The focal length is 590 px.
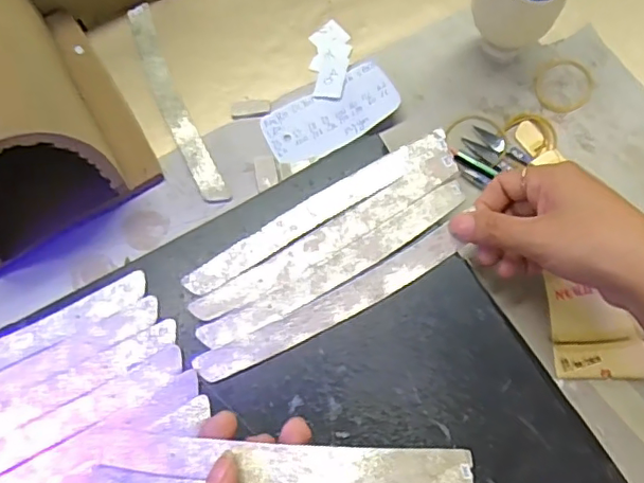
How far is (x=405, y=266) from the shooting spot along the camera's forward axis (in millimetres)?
365

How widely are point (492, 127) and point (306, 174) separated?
151mm

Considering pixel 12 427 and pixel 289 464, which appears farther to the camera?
pixel 12 427

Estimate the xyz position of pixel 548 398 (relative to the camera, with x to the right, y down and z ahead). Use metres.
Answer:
(0.129, 0.090, 0.336)

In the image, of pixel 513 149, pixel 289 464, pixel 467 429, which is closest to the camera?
pixel 289 464

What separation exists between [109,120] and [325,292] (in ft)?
0.724

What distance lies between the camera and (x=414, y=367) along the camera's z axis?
0.348 metres

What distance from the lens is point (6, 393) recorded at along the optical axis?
0.351 metres

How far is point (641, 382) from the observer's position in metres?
0.378

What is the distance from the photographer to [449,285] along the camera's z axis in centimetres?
36.2

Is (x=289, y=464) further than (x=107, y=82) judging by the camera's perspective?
No

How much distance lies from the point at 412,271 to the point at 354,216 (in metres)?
0.051

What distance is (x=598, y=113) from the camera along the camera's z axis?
44.5cm

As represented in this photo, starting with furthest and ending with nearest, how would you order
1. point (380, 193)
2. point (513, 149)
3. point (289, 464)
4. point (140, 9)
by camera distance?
point (140, 9)
point (513, 149)
point (380, 193)
point (289, 464)

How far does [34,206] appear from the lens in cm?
41.6

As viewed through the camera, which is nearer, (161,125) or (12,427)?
(12,427)

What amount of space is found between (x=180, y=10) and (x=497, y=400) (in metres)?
0.388

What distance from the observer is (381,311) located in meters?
0.358

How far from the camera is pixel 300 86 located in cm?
46.0

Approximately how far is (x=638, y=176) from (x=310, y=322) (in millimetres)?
265

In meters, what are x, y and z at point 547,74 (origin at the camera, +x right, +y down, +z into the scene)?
(0.175, -0.129, 0.458)

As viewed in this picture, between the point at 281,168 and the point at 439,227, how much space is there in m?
0.131

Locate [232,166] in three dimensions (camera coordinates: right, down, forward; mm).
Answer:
(-67, -56, 441)
